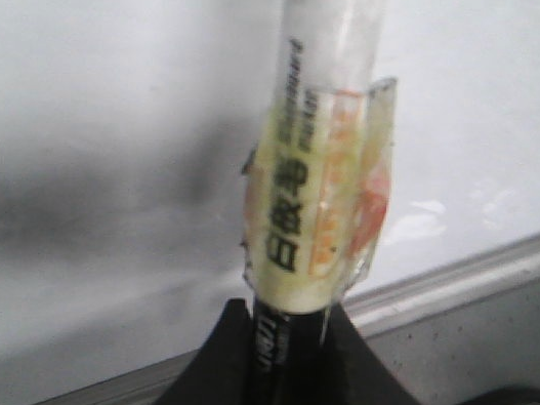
> In the actual world, point (357, 11) is how far from point (405, 180)? Report lengths in mm. Just the number.
85
> depth from camera for point (23, 24)
Report lengths in mm. Just the number.
102
> Camera-to-point (48, 91) range? Report lengths in mm. Just the number.
110
> Please estimate how far point (23, 24) lies from point (71, 311). Report lengths in mm. Just the number.
82
> Under 90 mm from the camera, point (175, 282)? (Y/N)
N
> What depth would a depth sensor at the camera report for point (357, 11)? Report lengths in mm. Just the number.
70
> What's farther from the viewpoint: point (405, 180) or point (172, 37)?
point (405, 180)
